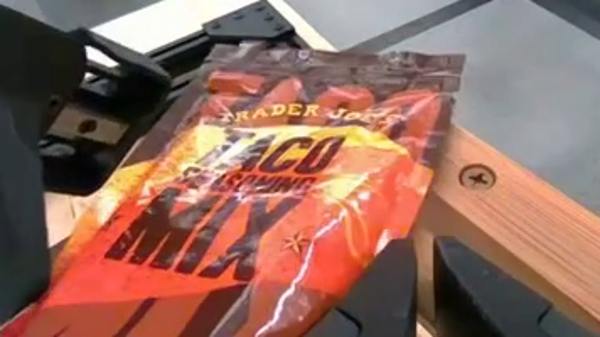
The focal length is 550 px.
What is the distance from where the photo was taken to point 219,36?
0.45 m

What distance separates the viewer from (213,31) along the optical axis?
45.6cm

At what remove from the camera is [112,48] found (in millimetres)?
201

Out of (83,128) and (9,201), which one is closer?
(9,201)

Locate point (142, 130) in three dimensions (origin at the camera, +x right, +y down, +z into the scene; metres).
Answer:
(-0.055, -0.014, 0.204)

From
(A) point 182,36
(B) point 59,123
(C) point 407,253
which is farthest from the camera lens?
(A) point 182,36

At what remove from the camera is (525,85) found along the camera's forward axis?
1419mm

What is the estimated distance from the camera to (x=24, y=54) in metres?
0.14

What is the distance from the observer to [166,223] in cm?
11.5

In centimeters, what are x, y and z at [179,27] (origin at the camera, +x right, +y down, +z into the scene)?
(-10.8, -12.9, 51.8)

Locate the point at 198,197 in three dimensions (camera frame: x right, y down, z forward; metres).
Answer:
(-0.021, 0.006, 0.119)

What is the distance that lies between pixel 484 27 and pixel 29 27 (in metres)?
1.66

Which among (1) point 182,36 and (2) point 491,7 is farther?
(2) point 491,7

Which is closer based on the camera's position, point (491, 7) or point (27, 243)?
point (27, 243)

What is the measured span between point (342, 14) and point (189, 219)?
1.79 metres

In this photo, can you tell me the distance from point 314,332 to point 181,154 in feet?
0.24

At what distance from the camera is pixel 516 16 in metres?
1.63

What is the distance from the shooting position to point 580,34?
151.0 cm

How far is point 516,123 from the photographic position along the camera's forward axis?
1.33 m

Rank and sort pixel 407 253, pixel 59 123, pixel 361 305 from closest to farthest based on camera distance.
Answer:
pixel 361 305
pixel 407 253
pixel 59 123

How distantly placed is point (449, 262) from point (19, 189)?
0.08m

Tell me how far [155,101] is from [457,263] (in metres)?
0.15

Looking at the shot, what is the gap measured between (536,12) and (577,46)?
0.20 metres
